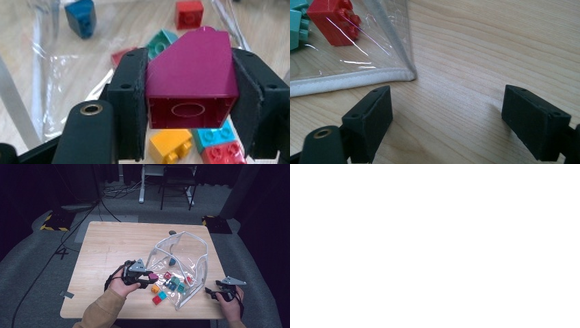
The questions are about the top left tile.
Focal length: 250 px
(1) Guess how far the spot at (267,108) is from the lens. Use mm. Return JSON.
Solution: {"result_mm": 79}
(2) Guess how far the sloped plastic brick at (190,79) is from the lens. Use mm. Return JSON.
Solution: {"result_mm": 102}
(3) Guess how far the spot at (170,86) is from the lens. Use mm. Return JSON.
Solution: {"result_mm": 102}
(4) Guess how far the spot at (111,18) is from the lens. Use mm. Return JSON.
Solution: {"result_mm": 335}
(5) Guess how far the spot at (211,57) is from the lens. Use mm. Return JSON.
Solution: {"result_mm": 109}
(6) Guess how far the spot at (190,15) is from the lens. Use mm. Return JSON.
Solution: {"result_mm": 305}
